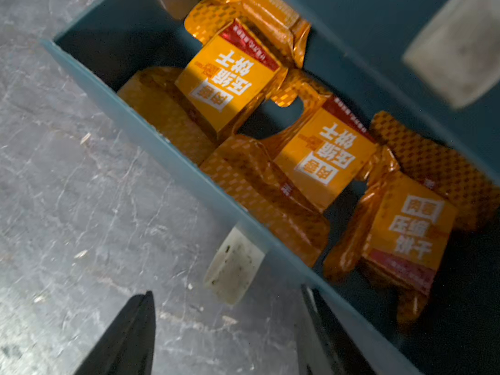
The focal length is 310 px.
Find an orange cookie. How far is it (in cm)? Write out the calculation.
Location: (230, 78)
Edges: (195, 114), (261, 42)
Size in the image = sqrt((261 - 195)^2 + (114 - 42)^2) = 98 px
Actual size ≈ 4.9 cm
Distance from the camera = focal length * actual size / size in the image = 310 * 4.9 / 98 = 15.5 cm
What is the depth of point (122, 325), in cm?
7.1
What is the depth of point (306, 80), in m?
0.16
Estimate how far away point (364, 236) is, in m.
0.14
